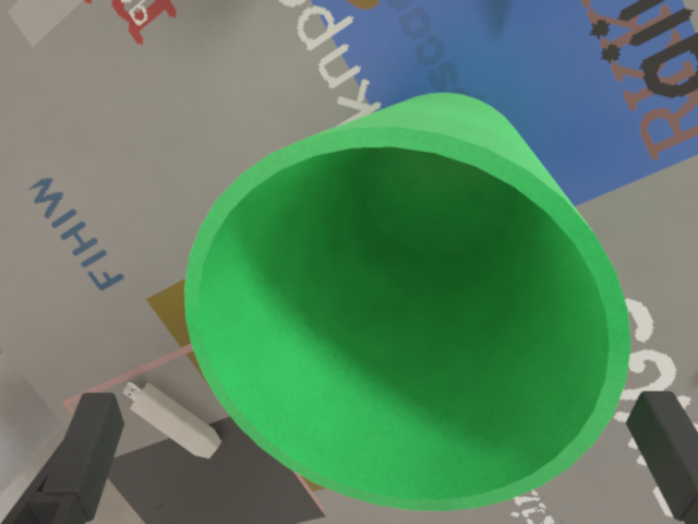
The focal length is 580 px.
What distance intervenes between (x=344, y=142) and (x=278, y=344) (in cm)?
6.1

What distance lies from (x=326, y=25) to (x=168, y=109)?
0.207ft

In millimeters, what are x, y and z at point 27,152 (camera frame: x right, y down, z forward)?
(-125, -43, 219)

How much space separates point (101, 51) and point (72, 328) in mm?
124

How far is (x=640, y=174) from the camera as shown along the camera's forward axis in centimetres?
17.3

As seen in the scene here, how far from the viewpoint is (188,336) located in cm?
24.0

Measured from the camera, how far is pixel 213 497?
0.918ft

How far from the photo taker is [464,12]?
165 mm

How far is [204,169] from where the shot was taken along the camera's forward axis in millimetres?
205

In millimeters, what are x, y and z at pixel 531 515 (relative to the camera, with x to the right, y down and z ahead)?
(73, 101, 237)

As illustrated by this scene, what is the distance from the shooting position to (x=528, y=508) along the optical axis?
23.6 centimetres

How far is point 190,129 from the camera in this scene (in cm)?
19.9

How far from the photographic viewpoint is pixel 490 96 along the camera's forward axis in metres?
0.173

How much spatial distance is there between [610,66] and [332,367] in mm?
111

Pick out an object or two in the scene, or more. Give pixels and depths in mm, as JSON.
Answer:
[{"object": "cup", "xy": [409, 310], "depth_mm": 168}, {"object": "plug", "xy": [172, 419], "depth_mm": 252}]
